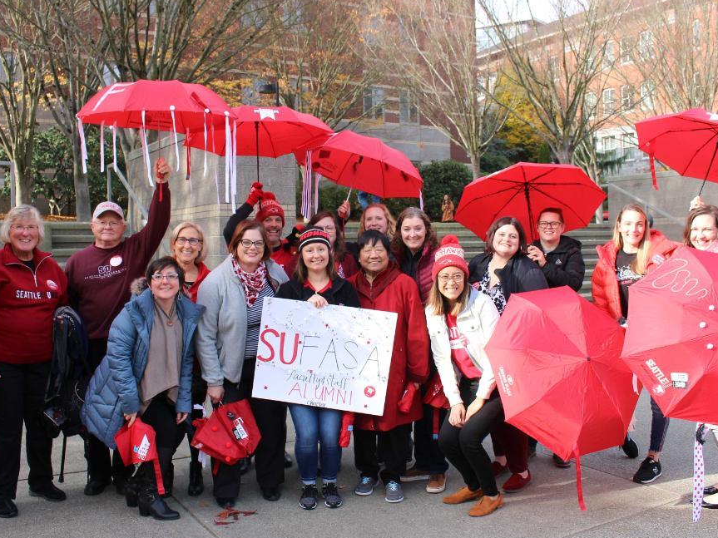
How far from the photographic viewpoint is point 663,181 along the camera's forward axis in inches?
582

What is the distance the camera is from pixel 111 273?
4.64 m

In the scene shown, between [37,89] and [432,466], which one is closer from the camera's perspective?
[432,466]

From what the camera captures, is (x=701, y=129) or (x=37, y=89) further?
(x=37, y=89)

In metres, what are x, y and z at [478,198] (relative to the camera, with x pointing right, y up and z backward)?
(0.97, 0.57, -5.84)

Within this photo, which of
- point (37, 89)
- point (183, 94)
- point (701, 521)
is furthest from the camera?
point (37, 89)

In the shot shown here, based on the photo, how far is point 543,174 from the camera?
5523 millimetres

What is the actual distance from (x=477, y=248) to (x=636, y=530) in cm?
1083

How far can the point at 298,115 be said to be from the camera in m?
5.70

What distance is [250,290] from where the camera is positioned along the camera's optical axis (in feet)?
15.4

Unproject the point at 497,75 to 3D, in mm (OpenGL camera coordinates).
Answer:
(4161, 5838, -21822)

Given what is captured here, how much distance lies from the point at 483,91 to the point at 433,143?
1340cm

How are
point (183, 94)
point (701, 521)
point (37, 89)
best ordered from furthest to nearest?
1. point (37, 89)
2. point (183, 94)
3. point (701, 521)

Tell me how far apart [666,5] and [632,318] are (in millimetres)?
17734

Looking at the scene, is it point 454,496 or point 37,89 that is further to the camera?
point 37,89

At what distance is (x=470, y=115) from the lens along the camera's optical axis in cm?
2190

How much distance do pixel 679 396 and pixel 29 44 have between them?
12.1 meters

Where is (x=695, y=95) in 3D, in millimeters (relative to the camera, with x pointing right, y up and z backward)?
(8926, 4604, -19212)

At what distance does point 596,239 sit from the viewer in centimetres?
1582

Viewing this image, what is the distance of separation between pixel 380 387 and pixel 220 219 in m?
5.01

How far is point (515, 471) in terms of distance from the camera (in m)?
4.74

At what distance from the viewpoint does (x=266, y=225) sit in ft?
17.8

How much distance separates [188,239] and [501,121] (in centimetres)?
1985
